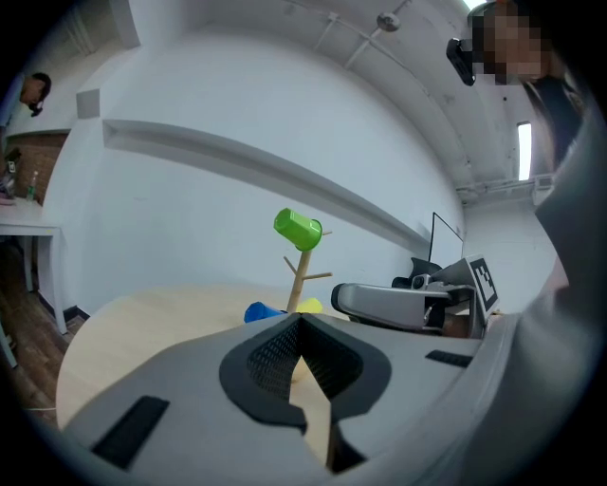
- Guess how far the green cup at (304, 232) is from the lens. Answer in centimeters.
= 26
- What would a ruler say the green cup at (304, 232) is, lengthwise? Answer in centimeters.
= 9
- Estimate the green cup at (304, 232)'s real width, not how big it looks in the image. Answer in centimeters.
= 5
